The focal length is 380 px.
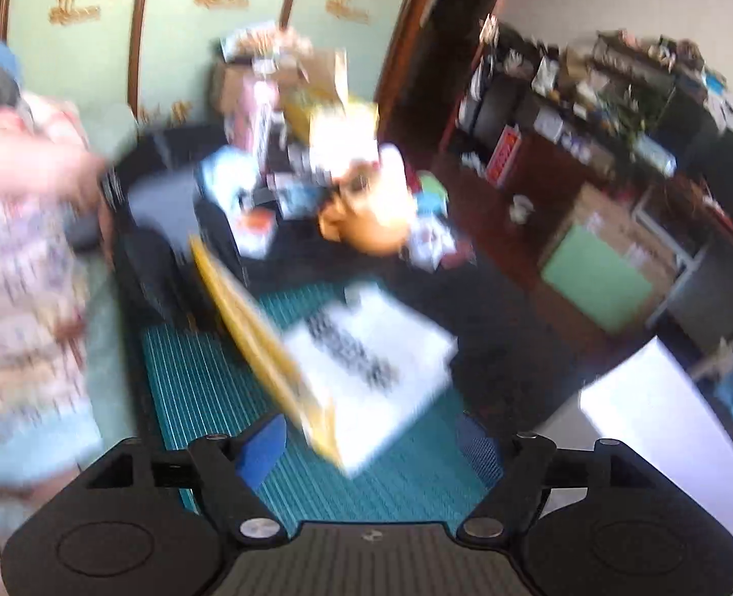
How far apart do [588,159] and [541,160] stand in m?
0.289

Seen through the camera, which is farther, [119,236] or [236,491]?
[119,236]

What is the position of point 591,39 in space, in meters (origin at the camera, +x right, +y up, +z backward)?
(1.311, 1.587, -1.572)

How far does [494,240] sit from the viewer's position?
1.721 m

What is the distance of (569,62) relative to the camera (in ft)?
5.050

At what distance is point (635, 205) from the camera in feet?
5.109

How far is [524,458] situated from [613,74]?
7.780ft

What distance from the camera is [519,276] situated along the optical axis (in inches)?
61.32

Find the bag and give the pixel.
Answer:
(373, 360)

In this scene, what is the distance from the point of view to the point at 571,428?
26.5cm

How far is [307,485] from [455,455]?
15.0cm

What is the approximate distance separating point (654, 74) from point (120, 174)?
233.7 centimetres

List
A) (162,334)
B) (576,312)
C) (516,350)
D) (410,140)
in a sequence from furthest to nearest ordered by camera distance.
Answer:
(410,140), (576,312), (516,350), (162,334)

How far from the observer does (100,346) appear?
35.4 centimetres

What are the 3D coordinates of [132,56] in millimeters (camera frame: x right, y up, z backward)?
(-1007, 1069, -1154)

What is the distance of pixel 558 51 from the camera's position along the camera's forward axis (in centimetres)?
164.2

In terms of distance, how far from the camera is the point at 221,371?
0.350m

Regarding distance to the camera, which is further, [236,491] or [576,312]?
[576,312]
